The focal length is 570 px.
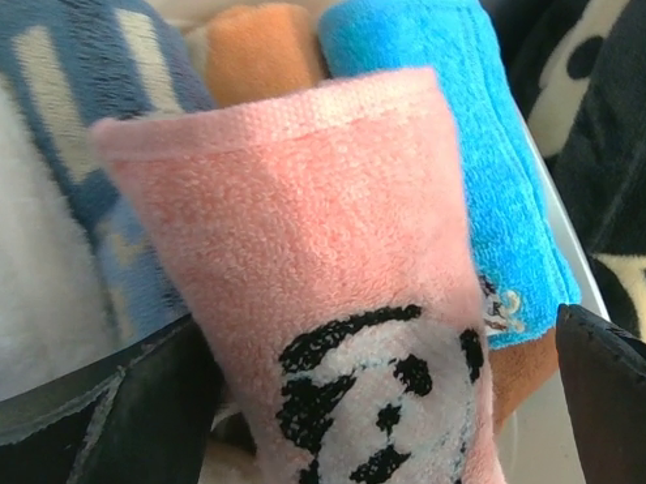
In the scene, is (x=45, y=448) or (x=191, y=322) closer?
(x=45, y=448)

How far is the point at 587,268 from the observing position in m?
0.295

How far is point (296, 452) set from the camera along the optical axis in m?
0.121

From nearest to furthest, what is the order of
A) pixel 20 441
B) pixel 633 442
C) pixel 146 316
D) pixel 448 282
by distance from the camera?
pixel 20 441
pixel 633 442
pixel 448 282
pixel 146 316

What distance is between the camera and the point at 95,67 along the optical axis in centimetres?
14.9

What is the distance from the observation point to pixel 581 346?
0.123 metres

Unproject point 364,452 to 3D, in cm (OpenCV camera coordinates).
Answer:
(0.9, 4.5, 12.0)

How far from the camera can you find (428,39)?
0.184 m

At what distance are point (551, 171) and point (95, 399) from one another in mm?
279

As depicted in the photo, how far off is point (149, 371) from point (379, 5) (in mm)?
134

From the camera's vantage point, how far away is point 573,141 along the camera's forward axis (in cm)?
28.8

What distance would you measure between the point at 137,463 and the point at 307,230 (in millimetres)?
50

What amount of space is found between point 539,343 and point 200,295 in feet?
0.612

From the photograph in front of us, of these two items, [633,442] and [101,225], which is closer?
[633,442]

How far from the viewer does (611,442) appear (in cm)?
10.6

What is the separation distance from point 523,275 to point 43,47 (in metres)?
0.153

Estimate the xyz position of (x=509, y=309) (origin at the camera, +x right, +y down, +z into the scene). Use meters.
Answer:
(0.064, 0.023, 0.186)

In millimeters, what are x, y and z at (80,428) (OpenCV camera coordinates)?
(-34, 26, 83)

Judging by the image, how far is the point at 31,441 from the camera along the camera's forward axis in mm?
72

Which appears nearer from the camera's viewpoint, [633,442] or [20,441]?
[20,441]

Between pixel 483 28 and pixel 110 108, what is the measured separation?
0.131 metres

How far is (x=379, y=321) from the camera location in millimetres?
113

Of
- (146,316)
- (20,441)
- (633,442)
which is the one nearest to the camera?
(20,441)
